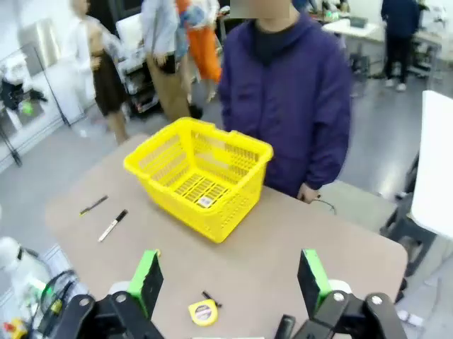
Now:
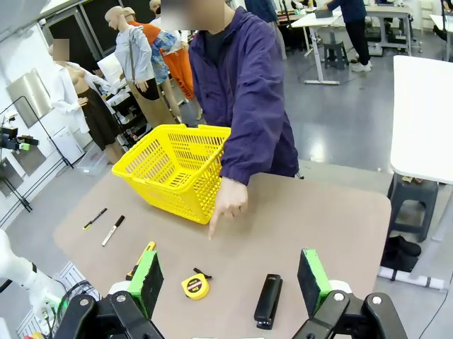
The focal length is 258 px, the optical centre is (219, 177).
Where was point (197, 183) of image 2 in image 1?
[224, 205]
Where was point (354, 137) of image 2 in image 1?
[364, 155]
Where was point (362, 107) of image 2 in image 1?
[376, 126]
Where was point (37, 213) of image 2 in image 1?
[27, 171]
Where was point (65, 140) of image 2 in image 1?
[67, 97]
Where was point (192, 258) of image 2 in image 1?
[201, 278]
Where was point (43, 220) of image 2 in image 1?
[32, 179]
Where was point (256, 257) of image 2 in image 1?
[271, 291]
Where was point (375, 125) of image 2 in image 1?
[386, 148]
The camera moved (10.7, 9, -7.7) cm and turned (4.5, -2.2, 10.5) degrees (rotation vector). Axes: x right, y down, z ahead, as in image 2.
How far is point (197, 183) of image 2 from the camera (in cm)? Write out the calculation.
Same point in image 1: (224, 205)
Lens distortion: small
Corrected for the turn = (224, 205) rotated by (-4.5, 2.2, -10.5) degrees = (241, 223)
Parallax in x = 241 − 197 = 44 px
Pixels from centre = 241 − 219 = 22 px
Depth = (focal length × move right − pixels from centre × move ahead) ÷ parallax = (258 × 10.7 − 22 × (-7.7)) ÷ 44 = (2760.6 − (-169.4)) ÷ 44 = 2930 ÷ 44 = 66.6 cm
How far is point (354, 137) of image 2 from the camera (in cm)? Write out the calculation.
Same point in image 1: (364, 155)
Lens distortion: too large to triangulate
Depth by eye ≈ 209.8 cm
